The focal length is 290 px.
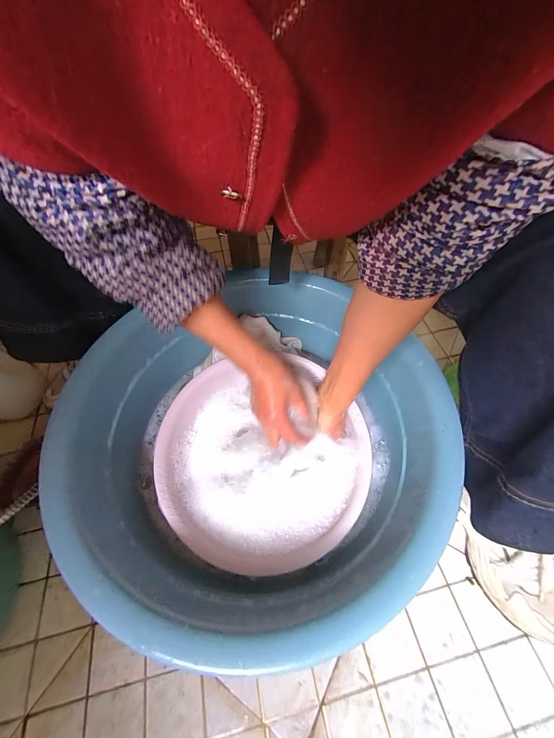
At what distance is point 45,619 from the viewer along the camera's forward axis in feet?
1.35

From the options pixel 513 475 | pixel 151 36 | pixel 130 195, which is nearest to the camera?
pixel 151 36

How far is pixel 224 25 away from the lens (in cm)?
12.7

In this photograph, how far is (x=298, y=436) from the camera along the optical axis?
38.5 centimetres

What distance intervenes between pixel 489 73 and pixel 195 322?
11.61 inches

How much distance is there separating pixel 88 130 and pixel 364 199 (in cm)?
16.5

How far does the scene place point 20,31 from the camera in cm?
11.9

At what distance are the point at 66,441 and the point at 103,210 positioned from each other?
0.878 feet

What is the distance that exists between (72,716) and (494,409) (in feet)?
2.03

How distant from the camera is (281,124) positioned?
0.16 metres

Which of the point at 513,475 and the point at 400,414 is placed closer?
the point at 513,475

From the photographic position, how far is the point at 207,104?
16.0cm

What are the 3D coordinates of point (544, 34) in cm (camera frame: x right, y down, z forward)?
(8.8, -11.0, 9.6)

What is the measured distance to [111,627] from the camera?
24.8cm

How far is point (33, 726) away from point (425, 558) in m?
0.52

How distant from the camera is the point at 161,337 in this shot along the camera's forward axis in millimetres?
493

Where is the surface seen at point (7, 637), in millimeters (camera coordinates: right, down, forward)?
(-369, 368, 400)

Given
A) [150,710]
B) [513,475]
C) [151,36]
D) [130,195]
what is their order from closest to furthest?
1. [151,36]
2. [130,195]
3. [513,475]
4. [150,710]

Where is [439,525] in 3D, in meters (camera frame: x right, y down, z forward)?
(0.162, 0.156, 0.290)

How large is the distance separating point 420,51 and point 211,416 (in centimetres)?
46.1

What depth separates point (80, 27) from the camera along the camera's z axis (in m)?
0.13

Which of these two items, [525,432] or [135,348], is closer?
[525,432]
